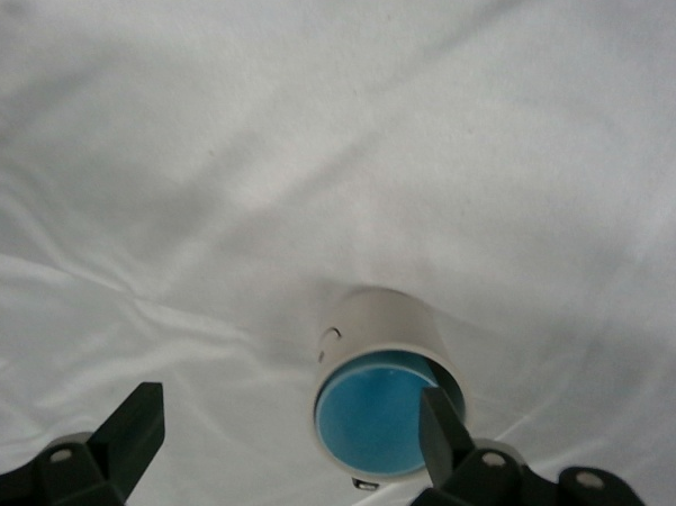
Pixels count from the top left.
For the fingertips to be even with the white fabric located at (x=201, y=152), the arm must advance 14cm.
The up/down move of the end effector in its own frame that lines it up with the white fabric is 11cm up.
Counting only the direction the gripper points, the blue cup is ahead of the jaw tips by 8cm.
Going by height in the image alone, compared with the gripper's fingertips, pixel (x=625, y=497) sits lower.
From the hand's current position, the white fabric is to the left.
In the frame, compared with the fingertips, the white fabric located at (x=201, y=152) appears higher.
